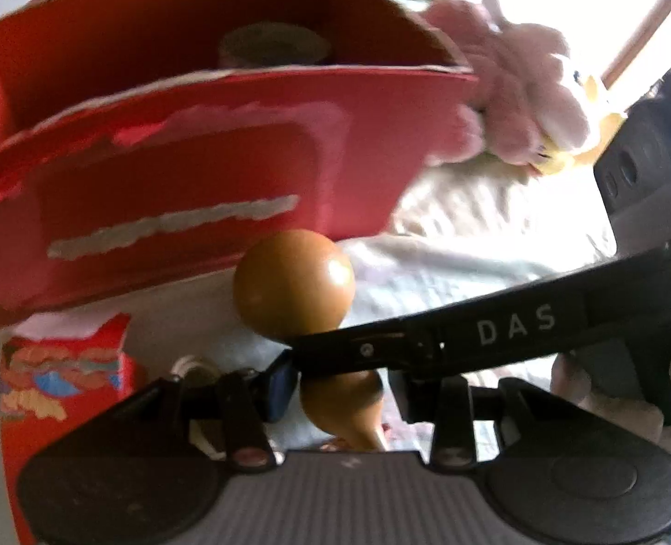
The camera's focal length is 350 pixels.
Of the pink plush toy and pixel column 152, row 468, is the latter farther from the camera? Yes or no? no
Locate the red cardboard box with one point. column 181, row 168
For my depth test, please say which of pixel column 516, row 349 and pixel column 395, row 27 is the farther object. pixel column 395, row 27
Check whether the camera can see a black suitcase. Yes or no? no
